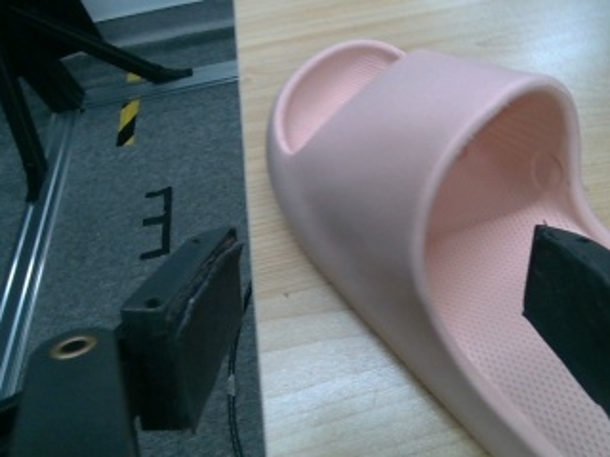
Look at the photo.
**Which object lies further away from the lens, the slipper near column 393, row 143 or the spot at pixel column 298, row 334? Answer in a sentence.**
Between the slipper near column 393, row 143 and the spot at pixel column 298, row 334, the one lying at greater depth is the spot at pixel column 298, row 334.

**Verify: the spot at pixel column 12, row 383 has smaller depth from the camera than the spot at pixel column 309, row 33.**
No.

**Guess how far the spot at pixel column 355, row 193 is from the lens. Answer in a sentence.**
The z-distance from the camera to the spot at pixel column 355, row 193 is 144 millimetres.

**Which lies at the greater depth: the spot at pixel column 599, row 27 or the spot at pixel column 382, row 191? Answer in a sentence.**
Ranking the spot at pixel column 599, row 27 and the spot at pixel column 382, row 191 by depth, the farther comes out as the spot at pixel column 599, row 27.

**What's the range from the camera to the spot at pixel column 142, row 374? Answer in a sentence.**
Seen from the camera, the spot at pixel column 142, row 374 lies at a depth of 70 millimetres.

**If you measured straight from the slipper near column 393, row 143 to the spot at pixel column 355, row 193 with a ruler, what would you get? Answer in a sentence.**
The direct distance between the slipper near column 393, row 143 and the spot at pixel column 355, row 193 works out to 22 millimetres.

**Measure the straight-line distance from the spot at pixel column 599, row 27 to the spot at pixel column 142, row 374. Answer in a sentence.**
Measured point to point, the spot at pixel column 599, row 27 and the spot at pixel column 142, row 374 are 331 millimetres apart.

